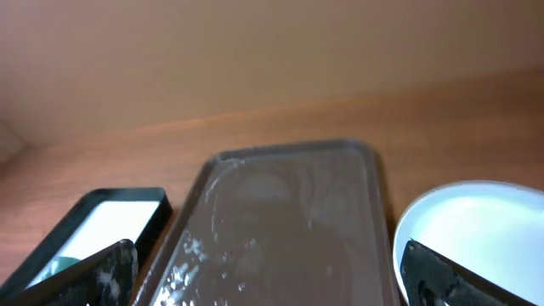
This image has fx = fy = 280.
> Lateral offset direction of the plate @ (x=476, y=229) relative to the TCP: left or right?
right
> Lateral offset direction of the tray @ (x=289, y=212) relative to the TCP: left or right?
right
> How far to go forward till I'm level with the tray @ (x=289, y=212)? (Unit: m) Leave out the unit.
0.250
